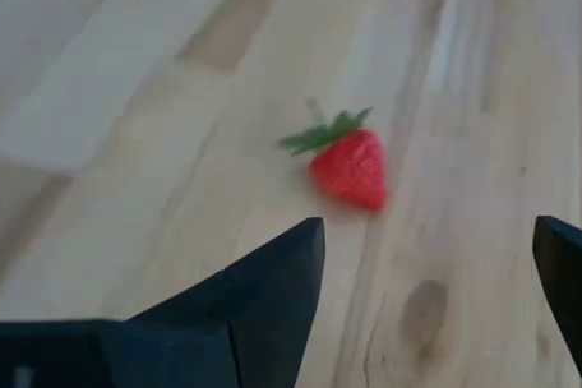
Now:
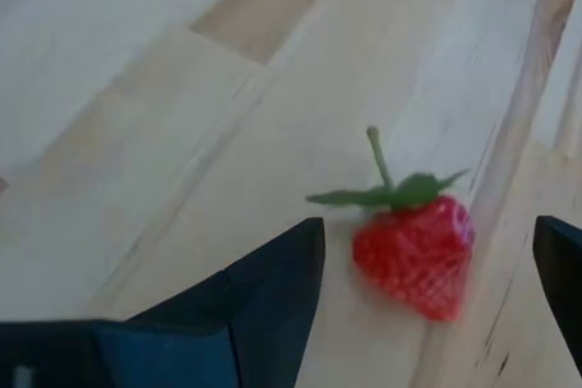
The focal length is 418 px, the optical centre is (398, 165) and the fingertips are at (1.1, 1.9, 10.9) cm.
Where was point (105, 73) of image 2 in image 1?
[119, 100]
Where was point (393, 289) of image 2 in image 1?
[338, 192]
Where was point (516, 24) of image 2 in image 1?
[405, 19]
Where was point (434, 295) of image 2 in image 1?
[363, 190]
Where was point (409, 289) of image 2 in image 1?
[347, 188]
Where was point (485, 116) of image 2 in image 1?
[391, 81]
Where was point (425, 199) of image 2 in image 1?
[350, 131]
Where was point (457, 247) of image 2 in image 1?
[374, 157]
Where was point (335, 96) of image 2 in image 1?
[283, 85]
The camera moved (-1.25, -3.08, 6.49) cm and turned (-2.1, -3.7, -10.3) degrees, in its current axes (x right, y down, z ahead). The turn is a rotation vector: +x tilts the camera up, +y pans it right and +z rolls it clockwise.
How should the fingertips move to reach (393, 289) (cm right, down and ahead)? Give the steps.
Same point in image 1: (338, 192)
Lens distortion: small
Without the rotation = (338, 192) rotated by (2.1, 3.7, 10.3) degrees = (363, 168)
Disparity in y = 168 − 289 = -121 px
Pixels from centre = 168 − 165 = 3 px
Depth = (focal length × move down − pixels from centre × move ahead) / disparity = (418 × (-3.08) − 3 × 6.49) / (-121) = (-1287.44 − 19.47) / (-121) = -1306.91 / (-121) = 10.8 cm
Right of the camera = (x − centre x) × depth / focal length = (393 − 398) × 10.8 / 418 = -0.1 cm
Down from the camera = (y − centre y) × depth / focal length = (289 − 165) × 10.8 / 418 = 3.2 cm
From the fingertips = (right, down, depth) − fingertips = (-0.1, 3.2, 10.8) − (1.1, 1.9, 10.9) = (-1.2, 1.3, -0.1) cm
Between the fingers? maybe
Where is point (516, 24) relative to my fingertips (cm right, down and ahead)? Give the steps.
Same point in image 1: (405, 19)
Lens distortion: small
Without the rotation = (405, 19) rotated by (2.1, 3.7, 10.3) degrees = (460, 7)
Disparity in x = 460 − 516 = -56 px
Pixels from centre = 460 − 398 = 62 px
Depth = (focal length × move right − pixels from centre × move ahead) / disparity = (418 × (-1.25) − 62 × 6.49) / (-56) = (-522.5 − 402.38) / (-56) = -924.88 / (-56) = 16.5 cm
Right of the camera = (x − centre x) × depth / focal length = (516 − 398) × 16.5 / 418 = 4.7 cm
Down from the camera = (y − centre y) × depth / focal length = (24 − 165) × 16.5 / 418 = -5.6 cm
From the fingertips = (right, down, depth) − fingertips = (4.7, -5.6, 16.5) − (1.1, 1.9, 10.9) = (3.6, -7.5, 5.6) cm
Between the fingers? no
